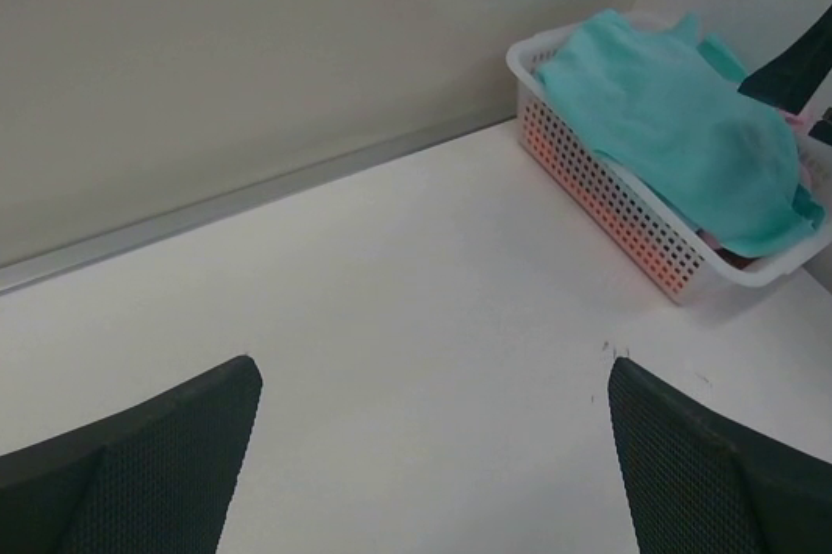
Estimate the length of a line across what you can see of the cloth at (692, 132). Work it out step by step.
Physical span ≈ 30.5 cm
Endpoints: (584, 24), (799, 240)
Span in pixels = √((799 − 584)² + (240 − 24)²) = 305 px
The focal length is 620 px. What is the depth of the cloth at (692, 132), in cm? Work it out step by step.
Distance from the camera = focal length × physical span ÷ span in pixels = 620 × 30.5 ÷ 305 = 62.0 cm
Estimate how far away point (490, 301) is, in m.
0.575
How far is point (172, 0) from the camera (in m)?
0.414
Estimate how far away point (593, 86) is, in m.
0.584
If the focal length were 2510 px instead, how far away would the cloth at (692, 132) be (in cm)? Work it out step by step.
Distance from the camera = focal length × physical span ÷ span in pixels = 2510 × 30.5 ÷ 305 = 251.0 cm
